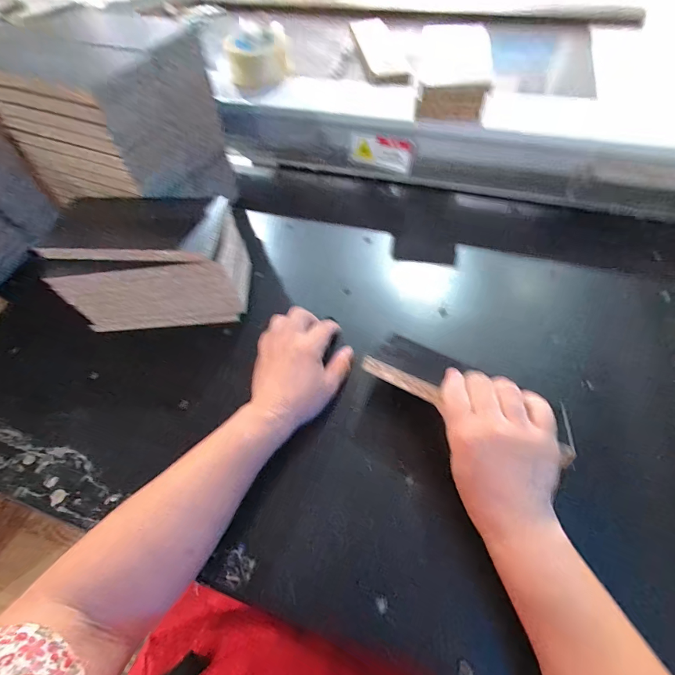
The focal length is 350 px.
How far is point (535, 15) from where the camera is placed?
69.5 cm

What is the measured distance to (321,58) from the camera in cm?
65.0

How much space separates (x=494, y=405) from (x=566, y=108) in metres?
0.480

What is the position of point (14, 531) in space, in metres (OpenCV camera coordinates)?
(-0.526, 0.315, 0.575)

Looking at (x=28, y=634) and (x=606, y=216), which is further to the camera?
(x=606, y=216)

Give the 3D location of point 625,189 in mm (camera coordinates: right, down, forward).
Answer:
(394, -203, 484)

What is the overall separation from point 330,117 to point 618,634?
0.643 metres

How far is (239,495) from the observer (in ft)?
1.075

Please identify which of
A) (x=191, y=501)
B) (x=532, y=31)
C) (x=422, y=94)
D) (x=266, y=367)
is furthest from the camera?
(x=532, y=31)

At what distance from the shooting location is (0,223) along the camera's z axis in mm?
519

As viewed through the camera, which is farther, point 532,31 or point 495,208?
point 532,31

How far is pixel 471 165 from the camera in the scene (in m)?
0.534

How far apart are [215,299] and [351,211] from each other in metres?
0.351

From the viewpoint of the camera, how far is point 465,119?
19.43 inches

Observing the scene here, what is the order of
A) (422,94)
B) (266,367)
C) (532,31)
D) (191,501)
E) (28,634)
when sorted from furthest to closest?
(532,31)
(422,94)
(266,367)
(191,501)
(28,634)

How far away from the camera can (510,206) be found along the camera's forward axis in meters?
0.556

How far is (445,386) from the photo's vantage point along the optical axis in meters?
0.317

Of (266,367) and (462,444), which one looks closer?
(462,444)

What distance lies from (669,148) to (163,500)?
68.7 cm

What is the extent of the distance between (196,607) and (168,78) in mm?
633

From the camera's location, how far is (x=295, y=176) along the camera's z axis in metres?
0.645

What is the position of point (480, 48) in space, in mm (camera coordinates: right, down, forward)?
(222, -450, 550)

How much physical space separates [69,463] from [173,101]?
17.83 inches
